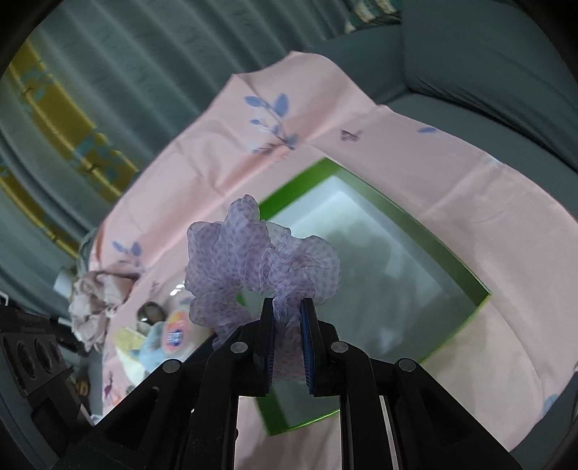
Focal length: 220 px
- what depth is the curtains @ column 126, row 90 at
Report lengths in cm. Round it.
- The curtains @ column 126, row 90 sits about 59 cm away.
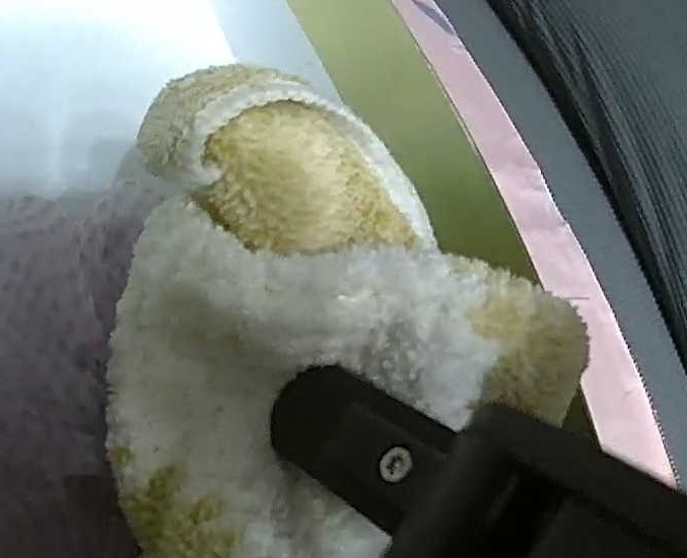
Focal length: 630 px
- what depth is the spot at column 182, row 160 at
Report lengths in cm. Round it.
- The spot at column 182, row 160 sits about 11 cm away.
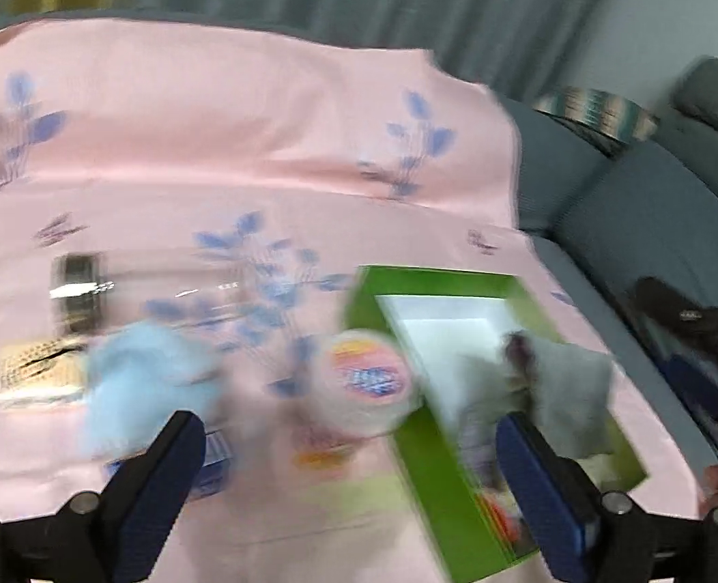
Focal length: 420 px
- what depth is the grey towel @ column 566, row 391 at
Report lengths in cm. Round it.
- The grey towel @ column 566, row 391 sits about 29 cm away.
